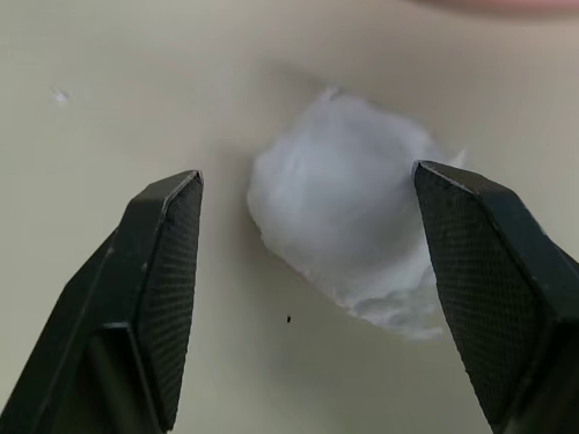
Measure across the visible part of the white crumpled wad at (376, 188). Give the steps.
Actual size ≈ 4.6 cm
Opposite edges: (328, 297), (407, 119)
Apparent size = √((407 − 328)² + (297 − 119)²) = 195 px
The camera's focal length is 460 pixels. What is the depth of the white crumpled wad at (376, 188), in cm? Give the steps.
Depth = focal length × actual size ÷ apparent size = 460 × 4.6 ÷ 195 = 10.9 cm
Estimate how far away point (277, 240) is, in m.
0.101
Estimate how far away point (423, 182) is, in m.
0.093
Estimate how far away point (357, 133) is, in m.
0.107
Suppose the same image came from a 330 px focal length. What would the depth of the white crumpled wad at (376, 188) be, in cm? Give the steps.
Depth = focal length × actual size ÷ apparent size = 330 × 4.6 ÷ 195 = 7.8 cm
